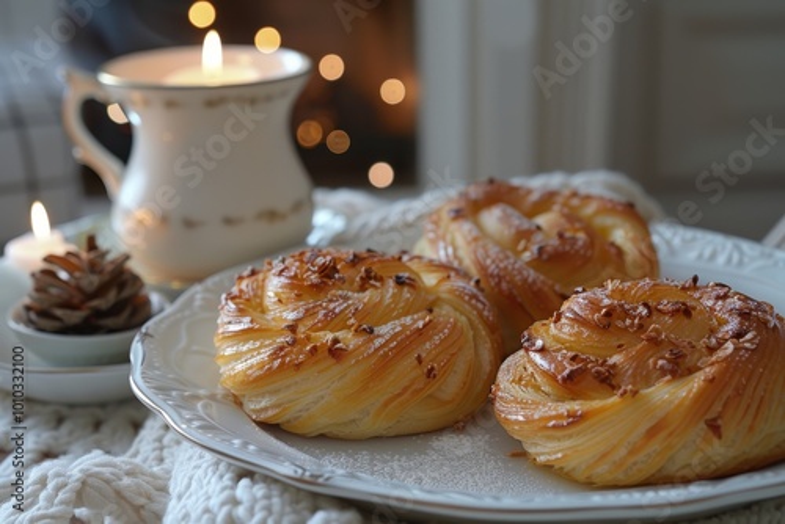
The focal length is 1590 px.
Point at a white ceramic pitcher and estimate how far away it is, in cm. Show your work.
Location: (198, 159)
Edge pixels: (116, 58), (270, 250)
Size in the image = √((270 − 116)² + (250 − 58)²) = 246 px
True size ≈ 11.9 cm
Distance = focal length × true size ÷ size in the image = 1590 × 11.9 ÷ 246 = 76.9 cm
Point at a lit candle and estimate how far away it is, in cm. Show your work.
Location: (212, 68)
Edge pixels: (164, 79), (259, 71)
Size in the image = √((259 − 164)² + (79 − 71)²) = 95 px
True size ≈ 4.9 cm
Distance = focal length × true size ÷ size in the image = 1590 × 4.9 ÷ 95 = 82.0 cm
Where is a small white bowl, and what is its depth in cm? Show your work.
Location: (79, 342)
Edge pixels: (22, 345), (167, 305)
Size in the image = √((167 − 22)² + (345 − 305)²) = 150 px
True size ≈ 6.5 cm
Distance = focal length × true size ÷ size in the image = 1590 × 6.5 ÷ 150 = 68.9 cm
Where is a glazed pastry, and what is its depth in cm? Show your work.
Location: (357, 344)
Edge pixels: (215, 338), (498, 350)
Size in the image = √((498 − 215)² + (350 − 338)²) = 283 px
True size ≈ 11.0 cm
Distance = focal length × true size ÷ size in the image = 1590 × 11.0 ÷ 283 = 61.8 cm
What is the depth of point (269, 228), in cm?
78.1
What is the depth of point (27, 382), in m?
0.666
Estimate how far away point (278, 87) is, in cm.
76.8
